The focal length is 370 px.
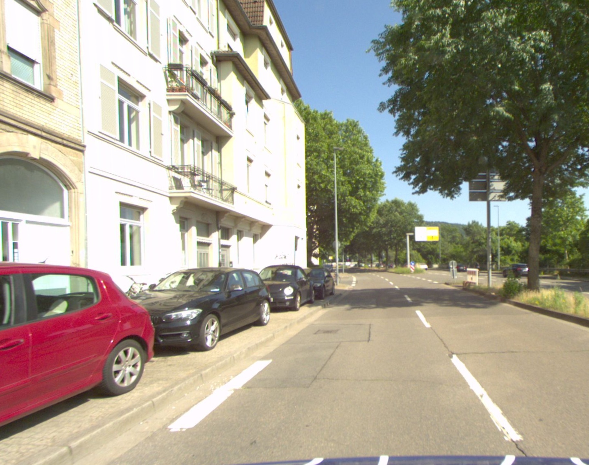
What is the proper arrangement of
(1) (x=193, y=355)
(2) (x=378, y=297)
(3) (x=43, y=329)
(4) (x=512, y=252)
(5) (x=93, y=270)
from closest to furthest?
1. (3) (x=43, y=329)
2. (1) (x=193, y=355)
3. (5) (x=93, y=270)
4. (2) (x=378, y=297)
5. (4) (x=512, y=252)

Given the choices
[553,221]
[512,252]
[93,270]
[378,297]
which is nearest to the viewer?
[93,270]

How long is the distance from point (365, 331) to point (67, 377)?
20.9ft

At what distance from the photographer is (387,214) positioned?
209 feet

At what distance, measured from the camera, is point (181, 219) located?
15912 millimetres

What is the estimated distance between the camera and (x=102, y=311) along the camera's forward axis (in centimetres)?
468

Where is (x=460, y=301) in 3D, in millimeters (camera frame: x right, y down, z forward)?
(7074, 2881, 14510)

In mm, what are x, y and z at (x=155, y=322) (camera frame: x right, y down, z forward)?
(-2043, 1427, 6396)

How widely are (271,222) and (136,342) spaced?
18.8 metres

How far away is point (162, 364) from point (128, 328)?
200cm

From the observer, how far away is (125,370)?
476cm

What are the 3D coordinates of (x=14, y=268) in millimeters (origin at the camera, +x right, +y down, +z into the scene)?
(-5741, 866, 9665)

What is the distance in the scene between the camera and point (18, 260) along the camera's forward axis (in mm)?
9751

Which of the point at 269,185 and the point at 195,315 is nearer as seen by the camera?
the point at 195,315

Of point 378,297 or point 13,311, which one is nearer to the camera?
point 13,311

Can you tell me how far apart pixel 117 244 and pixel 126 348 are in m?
8.19

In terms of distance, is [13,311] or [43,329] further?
[43,329]

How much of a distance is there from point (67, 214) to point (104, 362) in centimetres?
751

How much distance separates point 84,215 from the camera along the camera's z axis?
11291 mm

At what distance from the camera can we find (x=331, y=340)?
324 inches

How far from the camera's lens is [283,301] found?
11.6 m

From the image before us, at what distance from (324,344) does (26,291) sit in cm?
518

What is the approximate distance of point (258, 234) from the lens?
945 inches
